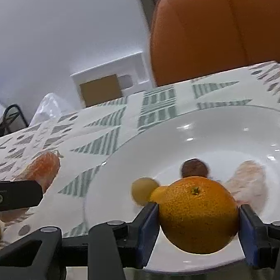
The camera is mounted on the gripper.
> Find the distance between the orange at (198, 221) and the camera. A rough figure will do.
Roughly 12 cm.
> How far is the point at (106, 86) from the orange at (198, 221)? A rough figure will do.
It comes to 174 cm.
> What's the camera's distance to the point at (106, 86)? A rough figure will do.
Somewhere near 181 cm.
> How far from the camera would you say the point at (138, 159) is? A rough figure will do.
Its depth is about 32 cm.
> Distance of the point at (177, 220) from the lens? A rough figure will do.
I'd say 12 cm.
